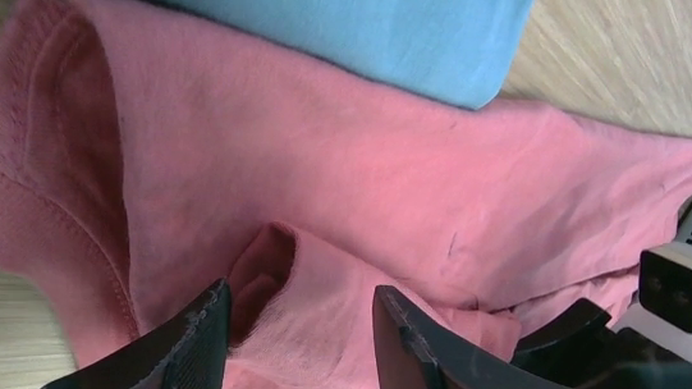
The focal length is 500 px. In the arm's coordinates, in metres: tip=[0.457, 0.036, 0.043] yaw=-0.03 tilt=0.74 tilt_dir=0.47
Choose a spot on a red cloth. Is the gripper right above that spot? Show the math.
Red cloth: pixel (151, 136)
Spot straight below the gripper: (304, 286)
Offset right in the picture ≈ -0.038 m
Offset up in the picture ≈ 0.056 m
Picture right, in the arm's axes = (cos(yaw), sin(yaw)) = (cos(-0.03), sin(-0.03)) = (1.000, -0.030)
Picture up, in the arm's axes = (-sin(yaw), cos(yaw)) = (0.030, 1.000)
Move = offset right × picture right + offset up × picture up = -0.038 × (1.000, -0.030) + 0.056 × (0.030, 1.000) = (-0.036, 0.057) m
Target = tip + move = (0.457, 0.036) + (-0.036, 0.057) = (0.421, 0.093) m
Length of the move = √((-0.036)² + 0.057²) = 0.067 m
Lined up (within 0.02 m)? 0.067 ≥ 0.02, so no
